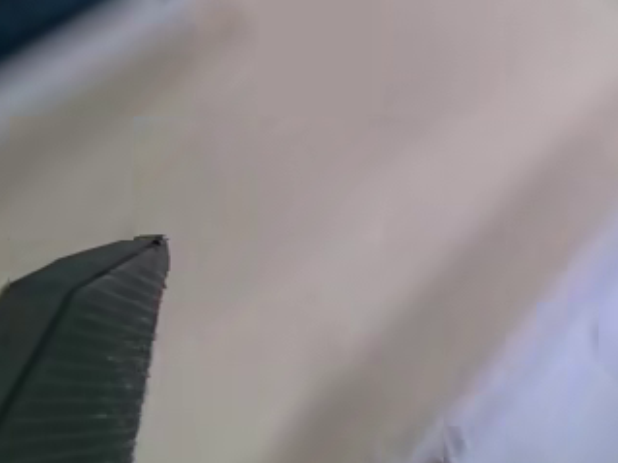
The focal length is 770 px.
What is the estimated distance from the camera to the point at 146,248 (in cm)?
9.5

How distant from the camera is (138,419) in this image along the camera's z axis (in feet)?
0.30

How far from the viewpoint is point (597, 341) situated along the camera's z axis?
0.16 m

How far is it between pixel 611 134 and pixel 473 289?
0.06 m

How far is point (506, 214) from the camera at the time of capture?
0.570 feet

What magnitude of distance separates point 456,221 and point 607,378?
47 millimetres

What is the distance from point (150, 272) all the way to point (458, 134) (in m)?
0.10

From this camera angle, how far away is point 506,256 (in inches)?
6.67

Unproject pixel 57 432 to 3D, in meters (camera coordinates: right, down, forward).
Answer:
(-0.022, 0.018, 0.070)

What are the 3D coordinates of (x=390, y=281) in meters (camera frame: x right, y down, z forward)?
(0.017, 0.011, 0.161)

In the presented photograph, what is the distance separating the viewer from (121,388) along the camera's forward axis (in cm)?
8.6

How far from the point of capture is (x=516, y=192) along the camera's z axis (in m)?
0.18

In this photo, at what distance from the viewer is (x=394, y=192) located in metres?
0.17

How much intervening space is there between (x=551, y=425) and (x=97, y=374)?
0.11m

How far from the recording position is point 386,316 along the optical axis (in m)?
0.16

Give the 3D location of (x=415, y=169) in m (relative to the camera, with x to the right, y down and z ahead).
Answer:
(0.024, -0.014, 0.172)
